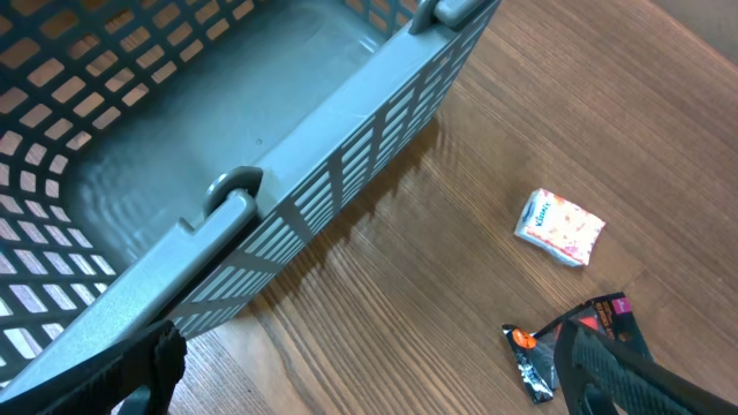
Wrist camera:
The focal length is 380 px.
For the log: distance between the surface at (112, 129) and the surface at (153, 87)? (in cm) ~6.0 cm
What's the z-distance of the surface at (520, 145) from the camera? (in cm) ~42.1 cm
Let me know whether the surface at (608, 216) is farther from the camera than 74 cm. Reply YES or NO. NO
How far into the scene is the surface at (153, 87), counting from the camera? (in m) ~0.380 m
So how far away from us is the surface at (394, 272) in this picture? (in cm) ~38.2 cm
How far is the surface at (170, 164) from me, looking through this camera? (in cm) ~38.0 cm
